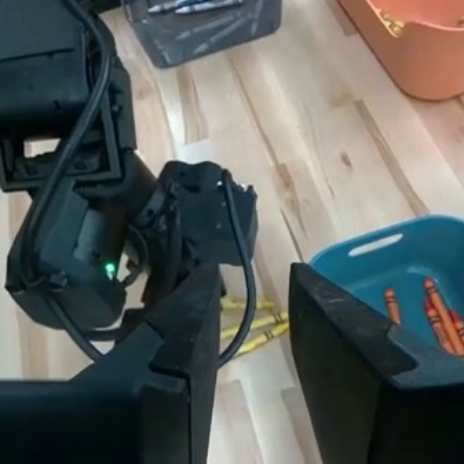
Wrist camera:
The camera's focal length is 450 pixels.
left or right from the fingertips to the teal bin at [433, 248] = right
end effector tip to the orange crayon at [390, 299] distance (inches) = 13
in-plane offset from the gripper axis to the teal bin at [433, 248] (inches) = right: 7, then down: 4
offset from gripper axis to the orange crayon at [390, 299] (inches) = right: 6, then down: 6
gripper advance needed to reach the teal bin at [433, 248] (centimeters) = 25
